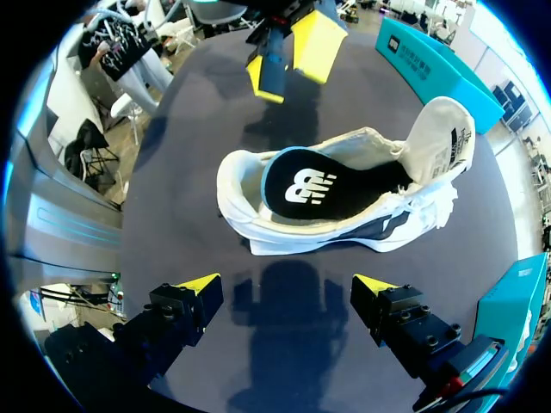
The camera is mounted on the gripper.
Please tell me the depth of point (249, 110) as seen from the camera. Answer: 27.2 cm.
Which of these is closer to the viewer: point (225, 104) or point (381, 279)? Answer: Point (381, 279).
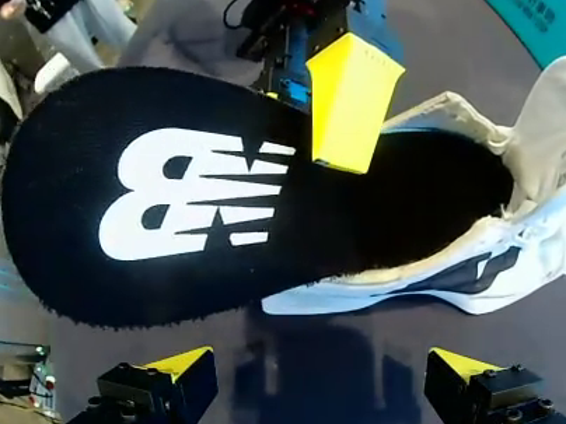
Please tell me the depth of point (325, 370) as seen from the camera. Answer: 18.3 cm.
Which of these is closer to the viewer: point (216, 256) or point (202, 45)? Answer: Point (216, 256).
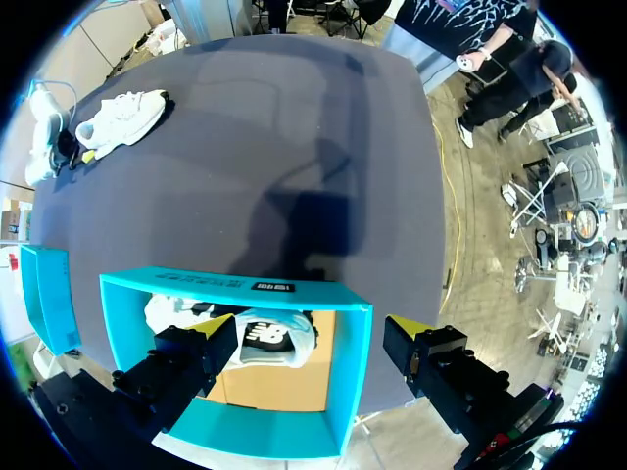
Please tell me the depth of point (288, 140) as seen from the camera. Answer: 35.1 cm.
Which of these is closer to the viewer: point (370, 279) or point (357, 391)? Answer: Point (357, 391).
